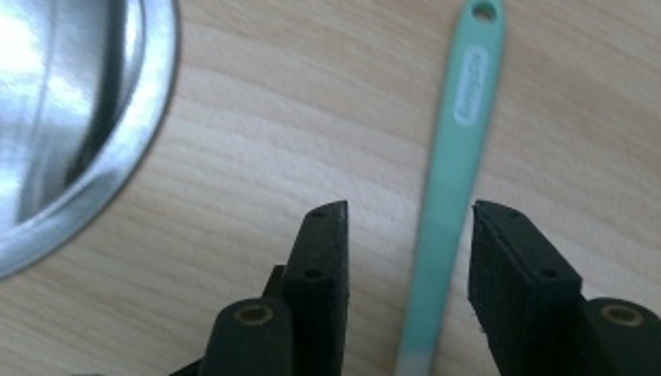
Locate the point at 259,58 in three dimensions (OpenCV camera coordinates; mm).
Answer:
(-21, -39, 144)

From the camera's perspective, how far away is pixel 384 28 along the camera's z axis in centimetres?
14.3

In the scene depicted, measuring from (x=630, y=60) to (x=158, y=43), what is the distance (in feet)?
0.470

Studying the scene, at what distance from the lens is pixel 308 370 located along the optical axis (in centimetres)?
7.7

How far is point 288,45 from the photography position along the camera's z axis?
0.144 metres

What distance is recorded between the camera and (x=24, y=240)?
13.6cm

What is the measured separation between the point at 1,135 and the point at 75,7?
0.143ft

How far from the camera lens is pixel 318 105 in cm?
14.0

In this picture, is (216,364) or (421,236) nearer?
(216,364)

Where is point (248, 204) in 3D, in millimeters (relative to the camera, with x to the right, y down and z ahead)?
(-23, 5, 136)

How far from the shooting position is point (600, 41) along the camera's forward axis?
13.8cm

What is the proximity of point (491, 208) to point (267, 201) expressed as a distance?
6.6cm

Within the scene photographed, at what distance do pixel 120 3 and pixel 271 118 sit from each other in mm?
58

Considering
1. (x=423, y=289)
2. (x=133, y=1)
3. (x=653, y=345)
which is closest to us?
(x=653, y=345)

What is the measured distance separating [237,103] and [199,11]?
32 mm

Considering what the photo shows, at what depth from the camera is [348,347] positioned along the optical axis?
127mm

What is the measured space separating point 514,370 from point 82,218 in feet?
0.393

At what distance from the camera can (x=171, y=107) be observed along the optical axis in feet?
0.469

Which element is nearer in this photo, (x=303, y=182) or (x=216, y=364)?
(x=216, y=364)

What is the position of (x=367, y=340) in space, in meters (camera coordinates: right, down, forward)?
(0.011, 0.043, 0.127)

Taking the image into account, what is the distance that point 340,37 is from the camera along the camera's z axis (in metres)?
0.144

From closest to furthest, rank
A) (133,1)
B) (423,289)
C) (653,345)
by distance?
(653,345), (423,289), (133,1)

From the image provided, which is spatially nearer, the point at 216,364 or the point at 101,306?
the point at 216,364
